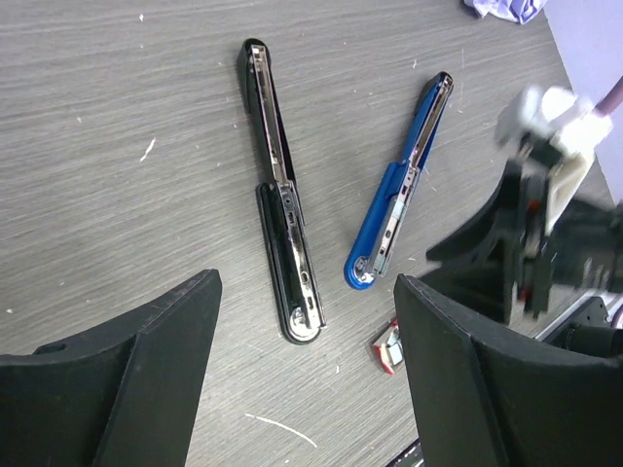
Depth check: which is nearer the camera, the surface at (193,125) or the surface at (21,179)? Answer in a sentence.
The closer one is the surface at (21,179).
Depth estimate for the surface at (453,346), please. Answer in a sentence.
The surface at (453,346) sits about 8.9 cm away.
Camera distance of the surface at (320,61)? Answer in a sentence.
It's about 42.1 cm away.
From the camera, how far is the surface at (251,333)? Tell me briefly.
Looks like 34.7 cm.
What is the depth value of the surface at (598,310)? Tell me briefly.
Around 56.9 cm.
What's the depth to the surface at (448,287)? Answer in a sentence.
The surface at (448,287) sits about 30.6 cm away.
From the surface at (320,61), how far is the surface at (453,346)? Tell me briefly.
Just about 39.8 cm.
